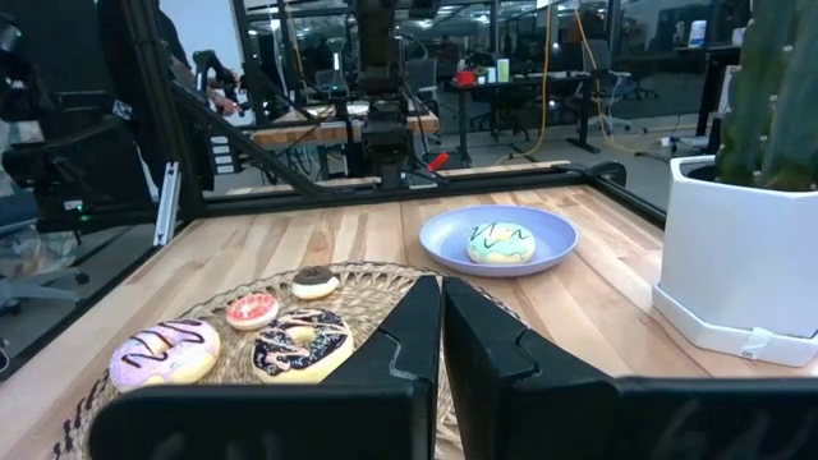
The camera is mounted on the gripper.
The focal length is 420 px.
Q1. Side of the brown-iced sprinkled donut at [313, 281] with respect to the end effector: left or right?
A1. Left.

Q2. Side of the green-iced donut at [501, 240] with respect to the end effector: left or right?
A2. Right.

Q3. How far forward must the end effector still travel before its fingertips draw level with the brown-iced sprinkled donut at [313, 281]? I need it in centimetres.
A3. 30.4 centimetres.

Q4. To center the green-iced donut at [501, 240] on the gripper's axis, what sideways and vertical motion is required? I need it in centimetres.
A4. Right by 10.1 centimetres, then down by 13.1 centimetres.

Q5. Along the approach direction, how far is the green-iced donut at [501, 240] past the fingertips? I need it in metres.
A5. 0.359 metres.

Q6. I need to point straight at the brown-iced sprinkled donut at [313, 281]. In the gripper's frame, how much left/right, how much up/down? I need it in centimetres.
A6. Left by 11.1 centimetres, then down by 15.7 centimetres.

